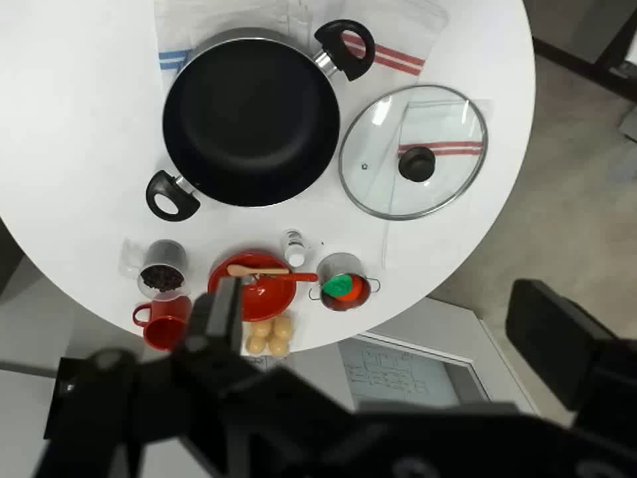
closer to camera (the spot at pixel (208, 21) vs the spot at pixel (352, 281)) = The spot at pixel (208, 21).
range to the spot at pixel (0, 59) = 0.66 m.
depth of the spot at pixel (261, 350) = 1.02 m.
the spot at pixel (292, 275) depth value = 0.92 m.
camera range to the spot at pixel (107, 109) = 0.72 m.
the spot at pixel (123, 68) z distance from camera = 0.69 m.
